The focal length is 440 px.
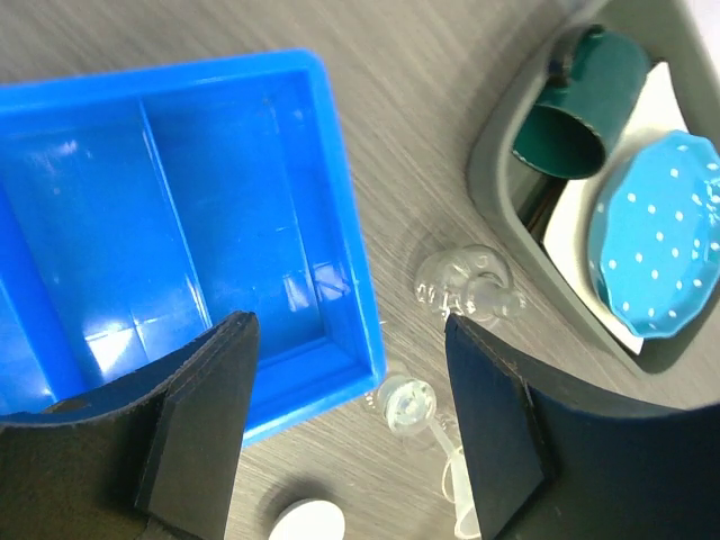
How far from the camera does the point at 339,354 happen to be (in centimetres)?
31.1

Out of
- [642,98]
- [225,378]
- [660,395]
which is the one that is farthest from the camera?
[660,395]

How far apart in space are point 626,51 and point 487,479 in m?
0.361

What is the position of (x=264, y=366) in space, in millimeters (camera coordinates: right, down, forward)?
(-70, 68, 320)

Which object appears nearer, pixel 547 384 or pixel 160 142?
pixel 547 384

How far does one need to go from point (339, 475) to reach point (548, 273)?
0.806 feet

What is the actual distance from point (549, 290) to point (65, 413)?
405 mm

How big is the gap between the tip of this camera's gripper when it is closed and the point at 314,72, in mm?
150

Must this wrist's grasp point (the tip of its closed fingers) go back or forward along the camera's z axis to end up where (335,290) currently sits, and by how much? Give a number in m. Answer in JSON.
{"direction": "forward", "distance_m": 0.147}

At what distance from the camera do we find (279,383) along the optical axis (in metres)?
0.292

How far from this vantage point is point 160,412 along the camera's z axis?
3.03 inches

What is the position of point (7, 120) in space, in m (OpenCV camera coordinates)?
(-0.163, -0.070, 0.202)

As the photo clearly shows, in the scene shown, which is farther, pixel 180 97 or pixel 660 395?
pixel 660 395

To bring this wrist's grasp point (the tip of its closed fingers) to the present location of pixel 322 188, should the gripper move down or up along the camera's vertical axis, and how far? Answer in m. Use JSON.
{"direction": "up", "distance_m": 0.068}

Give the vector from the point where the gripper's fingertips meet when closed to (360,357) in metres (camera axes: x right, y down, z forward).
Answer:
(0.003, 0.037, 0.137)

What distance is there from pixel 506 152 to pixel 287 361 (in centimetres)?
22.0

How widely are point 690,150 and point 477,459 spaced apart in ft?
1.471

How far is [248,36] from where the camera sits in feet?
0.959

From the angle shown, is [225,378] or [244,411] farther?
[244,411]

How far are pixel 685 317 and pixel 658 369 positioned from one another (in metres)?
0.060

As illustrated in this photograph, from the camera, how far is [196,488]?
9.4 cm

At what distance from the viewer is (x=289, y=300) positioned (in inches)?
13.13

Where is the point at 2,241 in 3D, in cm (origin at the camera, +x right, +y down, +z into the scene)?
(-18.6, -1.6, 22.6)

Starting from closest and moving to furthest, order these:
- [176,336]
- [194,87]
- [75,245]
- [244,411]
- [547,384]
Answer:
[547,384] < [244,411] < [194,87] < [75,245] < [176,336]

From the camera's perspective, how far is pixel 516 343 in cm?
44.2

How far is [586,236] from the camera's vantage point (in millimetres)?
401

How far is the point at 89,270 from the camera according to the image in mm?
274
